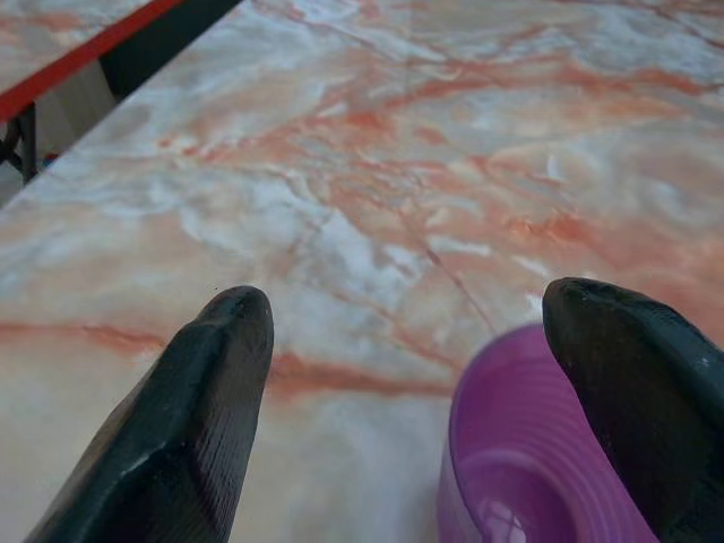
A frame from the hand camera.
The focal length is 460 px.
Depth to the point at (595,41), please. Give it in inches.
Approximately 19.6 inches
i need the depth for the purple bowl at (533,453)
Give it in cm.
Approximately 18.2 centimeters
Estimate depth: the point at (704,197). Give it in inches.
Approximately 12.1 inches
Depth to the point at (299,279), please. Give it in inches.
Approximately 9.7 inches
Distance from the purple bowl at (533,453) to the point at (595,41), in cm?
Approximately 48.5 centimeters
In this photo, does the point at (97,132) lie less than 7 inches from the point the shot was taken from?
No
